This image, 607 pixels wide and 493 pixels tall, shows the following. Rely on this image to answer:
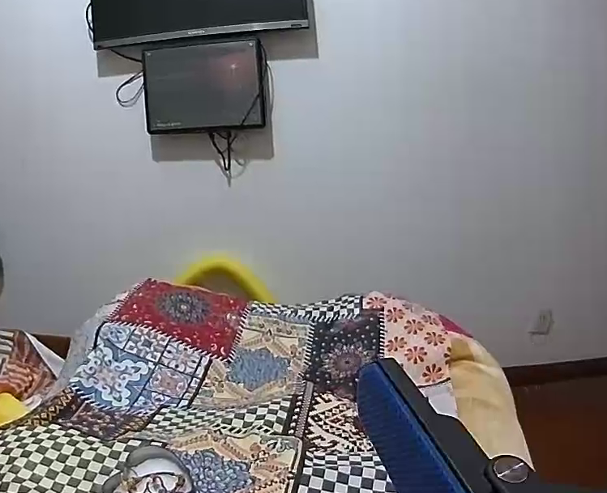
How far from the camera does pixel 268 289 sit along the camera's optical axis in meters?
1.74

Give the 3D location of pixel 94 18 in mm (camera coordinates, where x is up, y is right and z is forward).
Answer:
(775, -662, 1446)

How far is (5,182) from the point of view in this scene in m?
1.65

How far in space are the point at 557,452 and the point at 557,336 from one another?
478 millimetres

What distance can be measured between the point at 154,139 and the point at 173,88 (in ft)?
0.68

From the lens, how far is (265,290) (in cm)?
173.0

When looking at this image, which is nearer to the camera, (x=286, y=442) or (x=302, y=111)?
(x=286, y=442)

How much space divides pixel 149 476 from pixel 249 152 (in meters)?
1.26

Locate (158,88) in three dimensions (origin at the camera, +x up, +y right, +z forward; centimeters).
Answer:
(51.1, -45.0, 150.5)

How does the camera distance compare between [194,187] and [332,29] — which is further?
[194,187]

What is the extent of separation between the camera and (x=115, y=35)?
57.54 inches

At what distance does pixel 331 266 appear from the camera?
5.627 feet

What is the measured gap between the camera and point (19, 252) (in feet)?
5.62

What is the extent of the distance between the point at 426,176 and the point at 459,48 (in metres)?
0.44

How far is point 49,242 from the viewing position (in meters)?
1.70

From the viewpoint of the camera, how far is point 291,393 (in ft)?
2.46

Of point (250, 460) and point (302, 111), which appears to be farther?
point (302, 111)

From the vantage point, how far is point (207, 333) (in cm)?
94.3

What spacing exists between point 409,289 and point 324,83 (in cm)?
74.5

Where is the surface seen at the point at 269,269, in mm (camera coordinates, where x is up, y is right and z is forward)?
(-80, -116, 1721)

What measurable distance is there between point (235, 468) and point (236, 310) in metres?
0.50

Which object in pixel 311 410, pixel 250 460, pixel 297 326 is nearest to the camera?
pixel 250 460

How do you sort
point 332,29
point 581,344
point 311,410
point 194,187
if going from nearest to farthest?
point 311,410 → point 332,29 → point 194,187 → point 581,344
